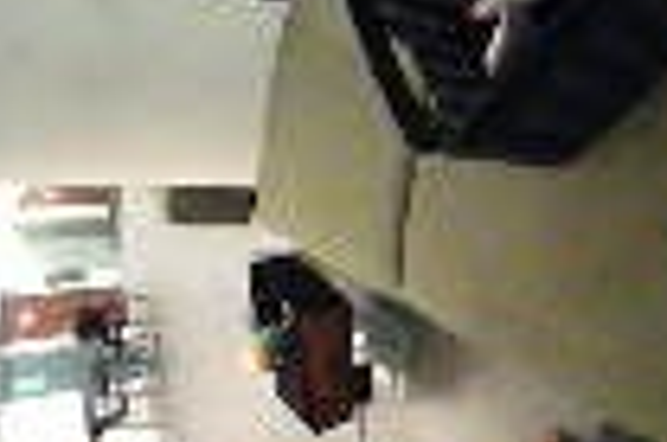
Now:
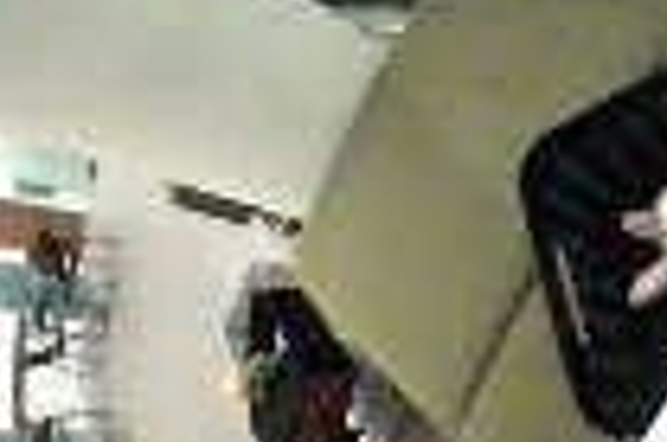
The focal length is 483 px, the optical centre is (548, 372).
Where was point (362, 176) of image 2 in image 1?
[289, 102]
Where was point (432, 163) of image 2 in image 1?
[336, 62]
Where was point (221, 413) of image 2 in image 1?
[271, 407]
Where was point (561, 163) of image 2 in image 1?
out of view
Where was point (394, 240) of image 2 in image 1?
[320, 143]
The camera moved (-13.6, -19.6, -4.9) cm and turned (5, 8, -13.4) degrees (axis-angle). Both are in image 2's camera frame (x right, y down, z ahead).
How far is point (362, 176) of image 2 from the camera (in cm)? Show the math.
Match in image 1: (289, 102)
Lens distortion: too large to triangulate
Depth by eye ≈ 80.2 cm
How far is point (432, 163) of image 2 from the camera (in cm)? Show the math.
Match in image 1: (336, 62)
Lens distortion: too large to triangulate
Depth by eye ≈ 70.9 cm
